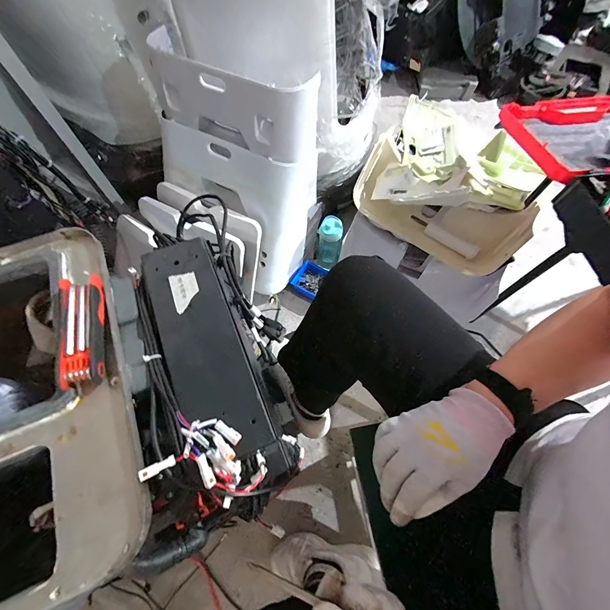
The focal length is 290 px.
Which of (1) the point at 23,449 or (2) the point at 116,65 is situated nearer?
(1) the point at 23,449

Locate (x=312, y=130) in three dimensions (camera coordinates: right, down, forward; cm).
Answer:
(2.0, -44.2, 73.8)

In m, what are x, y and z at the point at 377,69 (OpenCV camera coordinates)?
(0.215, -0.697, 0.866)

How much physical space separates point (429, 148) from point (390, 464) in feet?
2.984

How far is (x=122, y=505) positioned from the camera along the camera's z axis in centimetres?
25.8

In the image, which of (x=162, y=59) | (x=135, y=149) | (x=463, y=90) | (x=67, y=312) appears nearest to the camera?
(x=67, y=312)

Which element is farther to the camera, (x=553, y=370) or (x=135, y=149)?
(x=135, y=149)

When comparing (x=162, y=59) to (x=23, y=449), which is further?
(x=162, y=59)

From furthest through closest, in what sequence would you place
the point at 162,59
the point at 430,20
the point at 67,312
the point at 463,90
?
1. the point at 463,90
2. the point at 430,20
3. the point at 162,59
4. the point at 67,312

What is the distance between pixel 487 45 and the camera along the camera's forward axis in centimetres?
133.8

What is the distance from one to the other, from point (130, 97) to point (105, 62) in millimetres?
95

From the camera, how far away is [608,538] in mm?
199

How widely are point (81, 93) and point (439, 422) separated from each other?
1.272 metres

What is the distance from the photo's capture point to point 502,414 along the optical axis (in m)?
0.286

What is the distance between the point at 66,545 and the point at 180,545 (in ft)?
0.305

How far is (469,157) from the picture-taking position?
102.8cm

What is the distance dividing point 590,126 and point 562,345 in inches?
27.71

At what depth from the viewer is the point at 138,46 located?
0.846 meters

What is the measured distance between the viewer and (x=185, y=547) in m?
0.284

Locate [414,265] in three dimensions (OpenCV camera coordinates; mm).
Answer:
(394, -141, 1049)

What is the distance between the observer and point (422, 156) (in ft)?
2.819

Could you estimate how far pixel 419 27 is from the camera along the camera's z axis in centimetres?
128.9

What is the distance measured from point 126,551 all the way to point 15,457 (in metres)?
0.143
